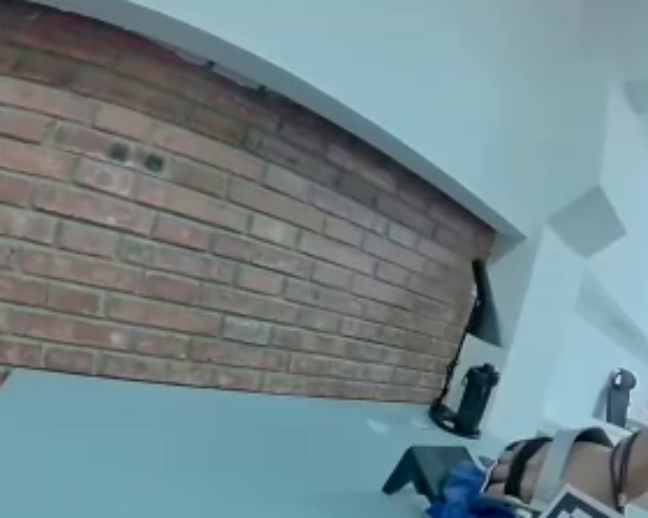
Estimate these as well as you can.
Q: In three-dimensional space, how far apart are the spot at (399, 433) and the spot at (355, 142)? I need it in centimeters. Roughly is fine. Tell me briefly.
A: ~74cm
Q: In three-dimensional space, how far apart are the spot at (526, 322) and the spot at (422, 77)? I need it in centimeters. Roughly is fine. Tell me briefly.
A: ~81cm
Q: In three-dimensional space, how far apart are the spot at (595, 371) and the spot at (526, 375)? I need it in centimeters. Roughly is fine. Tell me briefly.
A: ~151cm
Q: Which object has the greater depth, the spot at (355, 142) or the spot at (595, 371)? Answer in a sentence.
A: My answer is the spot at (595, 371).
Q: depth from camera for the spot at (526, 375)
I need it in centimeters. Roughly is fine. Answer in a sentence.
A: The spot at (526, 375) sits about 106cm away.
Q: Give me the depth of the spot at (526, 322). I need it in centimeters. Roughly is fine. Tell me briefly.
A: Around 104cm.
